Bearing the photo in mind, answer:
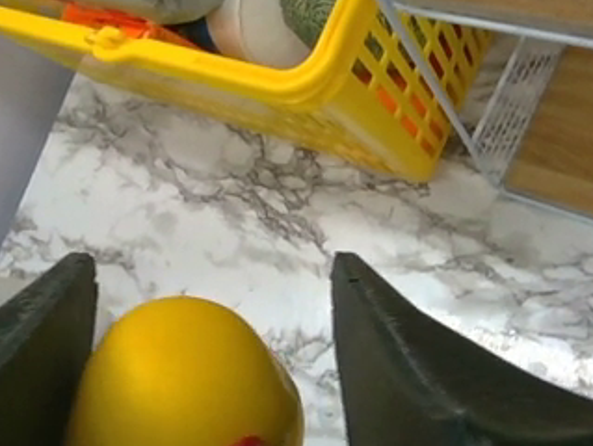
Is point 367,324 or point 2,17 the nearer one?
point 367,324

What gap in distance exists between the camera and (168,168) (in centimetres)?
67.6

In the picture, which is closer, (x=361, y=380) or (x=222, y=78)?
(x=361, y=380)

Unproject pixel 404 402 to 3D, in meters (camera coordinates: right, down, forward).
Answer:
(0.013, 0.021, 0.089)

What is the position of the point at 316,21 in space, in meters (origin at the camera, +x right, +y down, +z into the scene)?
(0.012, -0.127, 0.455)

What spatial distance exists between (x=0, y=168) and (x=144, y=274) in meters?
0.239

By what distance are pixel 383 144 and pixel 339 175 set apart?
0.138 metres

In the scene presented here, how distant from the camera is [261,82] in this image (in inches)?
13.46

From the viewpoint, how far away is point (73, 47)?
42.9 cm

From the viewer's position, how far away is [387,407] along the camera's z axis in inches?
3.92

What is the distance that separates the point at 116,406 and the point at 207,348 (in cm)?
1.7

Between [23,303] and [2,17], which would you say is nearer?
[23,303]

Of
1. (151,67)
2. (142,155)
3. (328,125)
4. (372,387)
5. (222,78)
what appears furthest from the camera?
(142,155)

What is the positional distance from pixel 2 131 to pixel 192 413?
721 mm

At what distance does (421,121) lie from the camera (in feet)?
1.592

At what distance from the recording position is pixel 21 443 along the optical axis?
0.327 ft

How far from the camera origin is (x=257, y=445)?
0.388 ft

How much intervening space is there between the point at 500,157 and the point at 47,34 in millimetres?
322

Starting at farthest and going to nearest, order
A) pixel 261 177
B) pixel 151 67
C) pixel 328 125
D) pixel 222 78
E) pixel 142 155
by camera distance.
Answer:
pixel 142 155
pixel 261 177
pixel 328 125
pixel 151 67
pixel 222 78

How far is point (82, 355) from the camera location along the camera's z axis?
13.6 cm

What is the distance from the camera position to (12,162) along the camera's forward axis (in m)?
0.776

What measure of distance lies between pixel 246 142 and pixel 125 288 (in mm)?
172

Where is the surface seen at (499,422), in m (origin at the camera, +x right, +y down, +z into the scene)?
(0.018, 0.018, 0.068)
